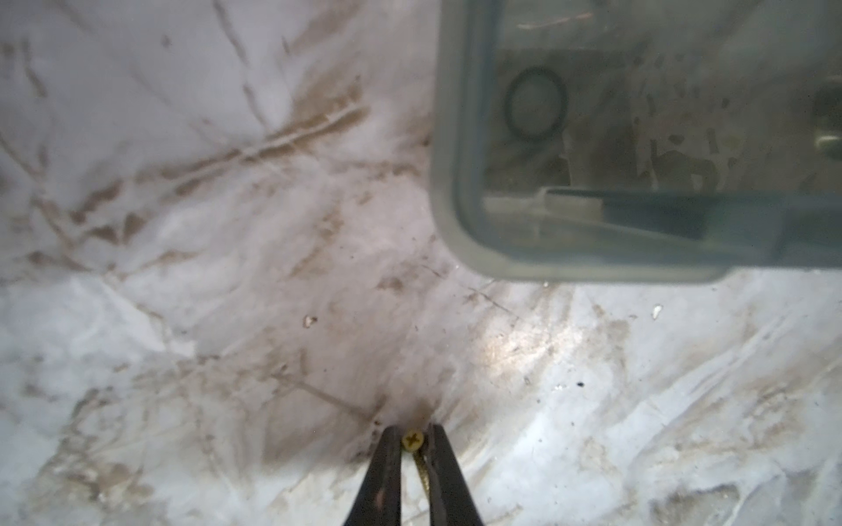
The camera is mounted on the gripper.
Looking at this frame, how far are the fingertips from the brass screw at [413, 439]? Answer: About 0.3 centimeters
